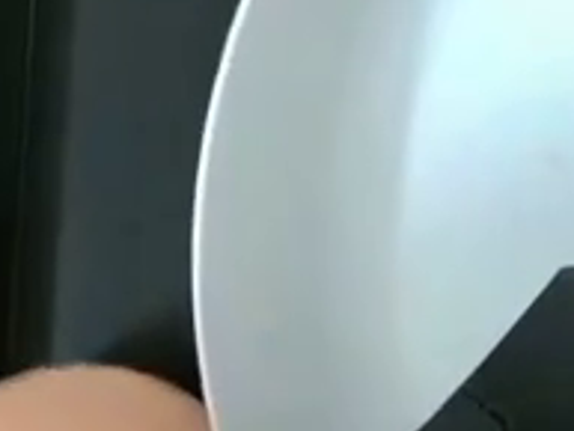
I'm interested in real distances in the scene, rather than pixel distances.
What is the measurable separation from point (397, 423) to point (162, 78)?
0.344 feet

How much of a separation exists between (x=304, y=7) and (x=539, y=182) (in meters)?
0.061

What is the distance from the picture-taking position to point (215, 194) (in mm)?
206

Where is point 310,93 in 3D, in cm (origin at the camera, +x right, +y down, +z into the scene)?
(0.5, -2.5, 20.2)

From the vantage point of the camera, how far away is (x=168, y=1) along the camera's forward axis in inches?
9.81

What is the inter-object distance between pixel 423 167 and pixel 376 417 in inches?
2.07

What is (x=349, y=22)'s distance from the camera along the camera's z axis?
0.199 m

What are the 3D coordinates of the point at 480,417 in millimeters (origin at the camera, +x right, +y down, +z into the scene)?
(14, 15, 71)

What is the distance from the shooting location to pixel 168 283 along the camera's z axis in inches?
9.91

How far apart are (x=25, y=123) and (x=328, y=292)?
91 mm

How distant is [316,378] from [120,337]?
0.225 feet

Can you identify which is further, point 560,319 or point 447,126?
point 447,126

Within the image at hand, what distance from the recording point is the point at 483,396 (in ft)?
0.244

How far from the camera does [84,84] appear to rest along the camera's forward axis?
0.829ft

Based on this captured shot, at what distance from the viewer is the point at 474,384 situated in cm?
7.7

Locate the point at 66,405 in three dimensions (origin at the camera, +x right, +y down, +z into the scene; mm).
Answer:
(-42, 38, 216)

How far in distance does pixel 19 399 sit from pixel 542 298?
0.145m

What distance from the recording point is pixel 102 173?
256 millimetres

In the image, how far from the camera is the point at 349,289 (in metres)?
0.205
